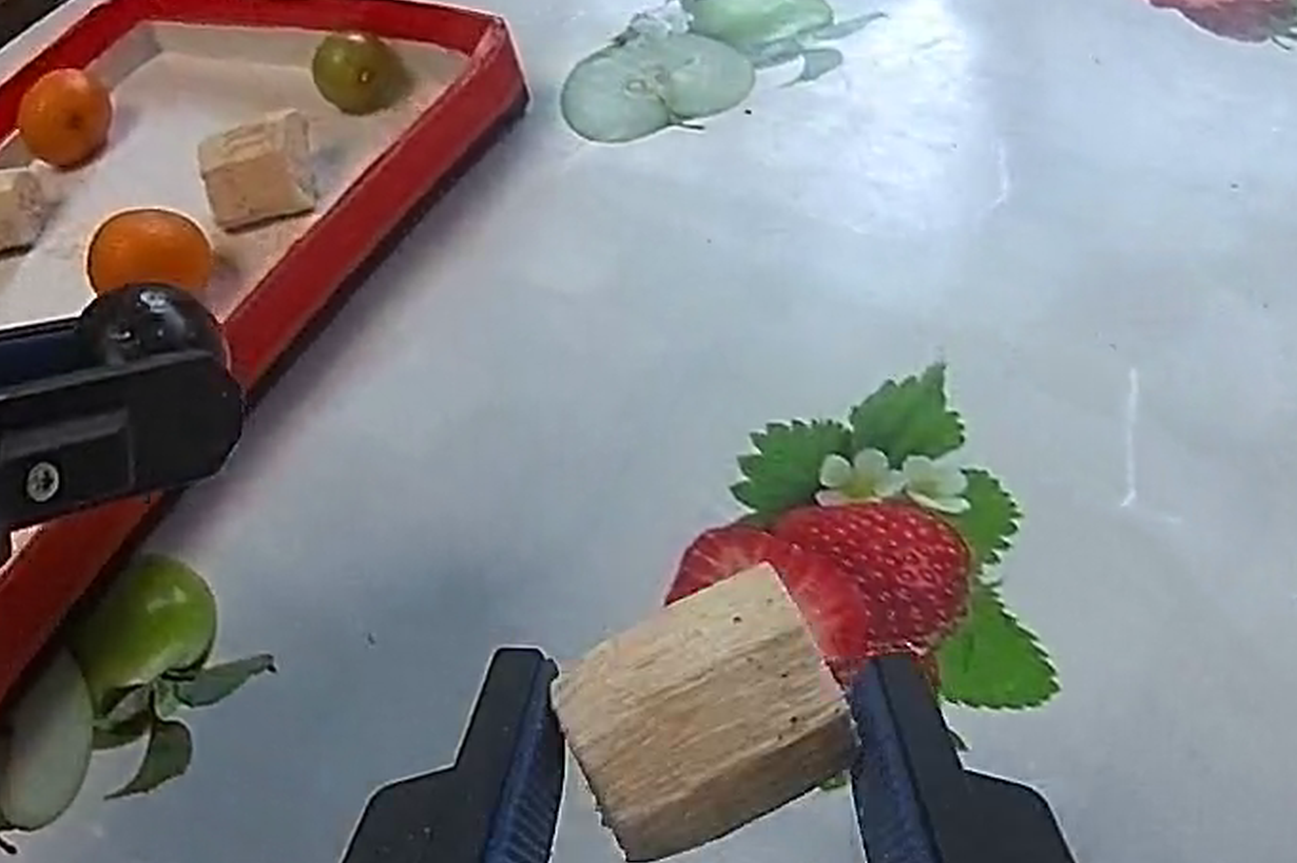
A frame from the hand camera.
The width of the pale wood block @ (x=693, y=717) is 25 millimetres.
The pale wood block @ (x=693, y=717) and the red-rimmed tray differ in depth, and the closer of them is the pale wood block.
